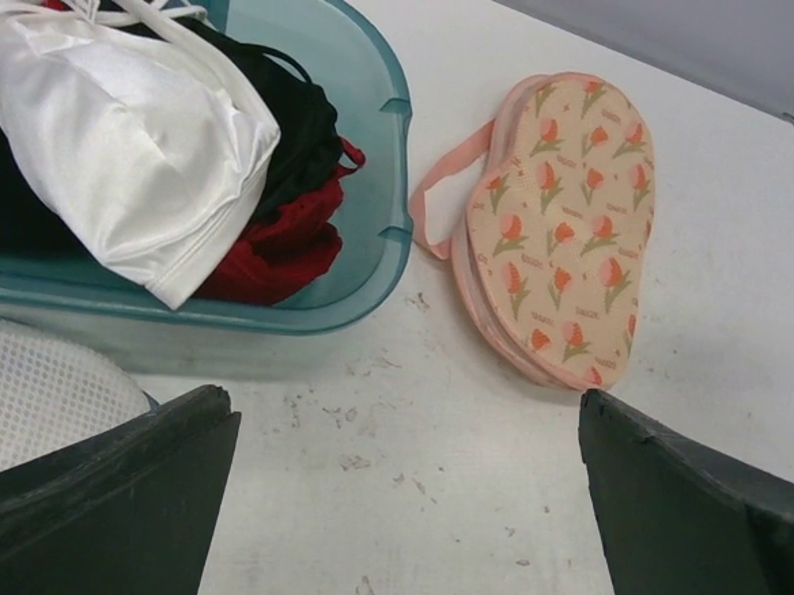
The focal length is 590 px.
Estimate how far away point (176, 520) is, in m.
0.114
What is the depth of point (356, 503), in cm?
38.8
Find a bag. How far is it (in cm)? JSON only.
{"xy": [548, 241], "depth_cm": 50.1}
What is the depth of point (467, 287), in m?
0.440
